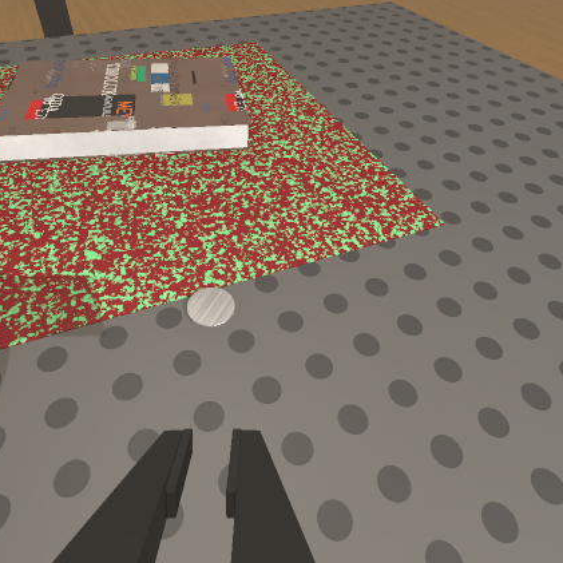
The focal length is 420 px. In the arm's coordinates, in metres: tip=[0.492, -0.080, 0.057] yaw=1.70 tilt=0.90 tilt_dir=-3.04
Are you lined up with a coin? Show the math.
Coin: pixel (210, 308)
Where the gripper would land if lowered straight down: (219, 521)
Gap right in the image ≈ -0.011 m
Gap up in the image ≈ 0.091 m
Image right, in the arm's axes = (cos(yaw), sin(yaw)) = (cos(1.70), sin(1.70)) = (-0.129, 0.992)
Image up, in the arm's axes = (-sin(yaw), cos(yaw)) = (-0.992, -0.129)
Move = gap right × image right + gap up × image up = -0.011 × (-0.129, 0.992) + 0.091 × (-0.992, -0.129) = (-0.089, -0.023) m
New position = tip + move = (0.492, -0.080) + (-0.089, -0.023) = (0.403, -0.103) m
Distance to move = √((-0.089)² + (-0.023)²) = 0.092 m
Lined up (within 0.02 m)? 0.092 ≥ 0.02, so no
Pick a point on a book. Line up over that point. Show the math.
Book: pixel (118, 110)
Where the gripper would land if lowered straight down: (219, 521)
Gap right in the image ≈ -0.091 m
Gap up in the image ≈ 0.254 m
Image right, in the arm's axes = (cos(yaw), sin(yaw)) = (cos(1.70), sin(1.70)) = (-0.129, 0.992)
Image up, in the arm's axes = (-sin(yaw), cos(yaw)) = (-0.992, -0.129)
Move = gap right × image right + gap up × image up = -0.091 × (-0.129, 0.992) + 0.254 × (-0.992, -0.129) = (-0.240, -0.123) m
New position = tip + move = (0.492, -0.080) + (-0.240, -0.123) = (0.252, -0.203) m
Distance to move = √((-0.240)² + (-0.123)²) = 0.270 m
Lined up before moving (within 0.02 m)? 0.270 ≥ 0.02, so no
